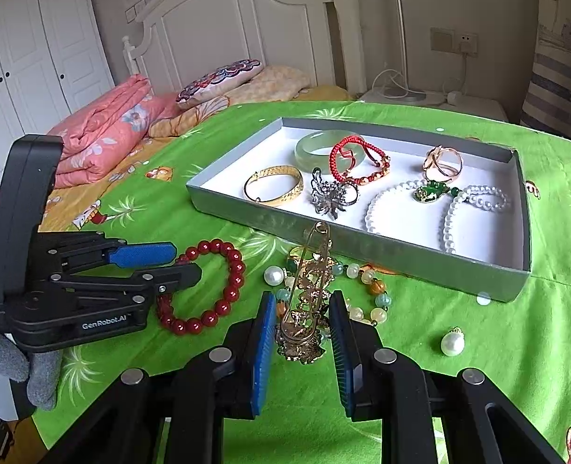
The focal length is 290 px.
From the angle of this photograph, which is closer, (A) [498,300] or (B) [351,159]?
(A) [498,300]

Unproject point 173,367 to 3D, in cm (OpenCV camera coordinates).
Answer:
(-7.3, 8.7, 16.3)

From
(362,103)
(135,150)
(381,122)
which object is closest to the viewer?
(381,122)

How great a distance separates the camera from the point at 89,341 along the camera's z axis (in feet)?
0.385

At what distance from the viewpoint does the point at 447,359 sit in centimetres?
13.2

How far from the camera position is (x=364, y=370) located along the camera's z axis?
0.235ft

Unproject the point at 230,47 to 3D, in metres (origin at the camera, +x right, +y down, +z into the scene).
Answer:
(-0.267, -0.860, 1.141)

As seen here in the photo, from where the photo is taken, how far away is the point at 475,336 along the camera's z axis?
13.6cm

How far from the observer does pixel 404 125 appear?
354 millimetres

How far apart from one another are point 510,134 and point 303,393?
0.408 meters

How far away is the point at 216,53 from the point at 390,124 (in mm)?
1212

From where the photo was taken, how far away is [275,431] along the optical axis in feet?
0.409

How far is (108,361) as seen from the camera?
0.172 m

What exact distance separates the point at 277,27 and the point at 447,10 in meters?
0.671

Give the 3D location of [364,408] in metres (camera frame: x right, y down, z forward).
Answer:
(0.019, 0.045, 0.061)

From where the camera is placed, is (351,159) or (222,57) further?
(222,57)

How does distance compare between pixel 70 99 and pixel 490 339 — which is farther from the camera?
pixel 70 99

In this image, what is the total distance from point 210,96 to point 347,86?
524 mm

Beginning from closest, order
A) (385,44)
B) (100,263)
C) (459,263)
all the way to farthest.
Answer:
(459,263) < (100,263) < (385,44)

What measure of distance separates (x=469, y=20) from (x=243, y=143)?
953 millimetres

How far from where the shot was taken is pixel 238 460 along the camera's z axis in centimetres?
11.4

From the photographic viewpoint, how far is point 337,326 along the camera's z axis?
92 mm

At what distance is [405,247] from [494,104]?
957mm
